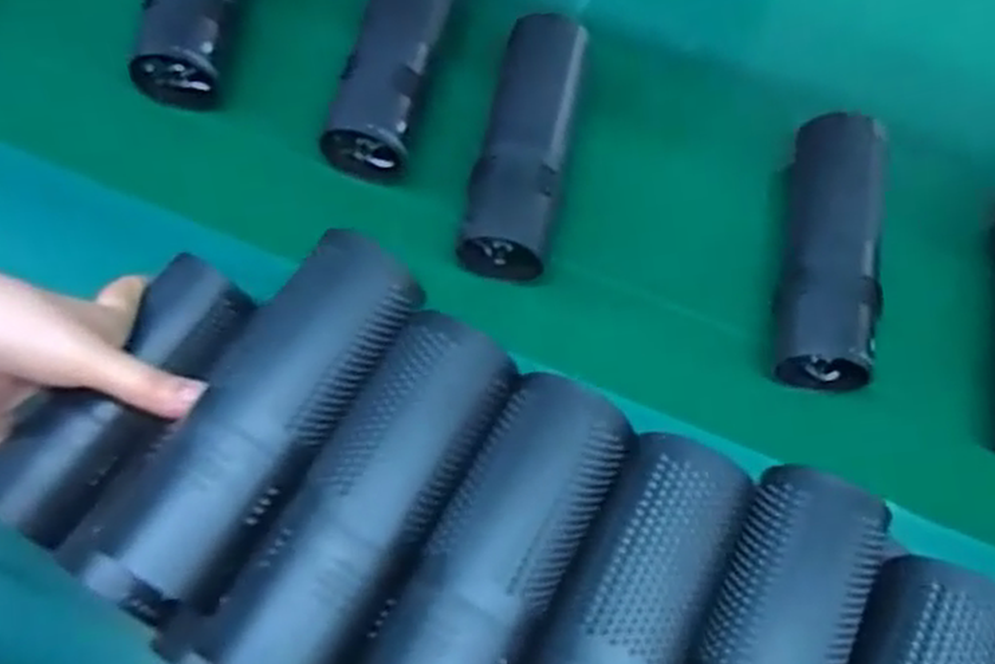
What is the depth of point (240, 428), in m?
0.365
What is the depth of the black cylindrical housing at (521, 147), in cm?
56.9
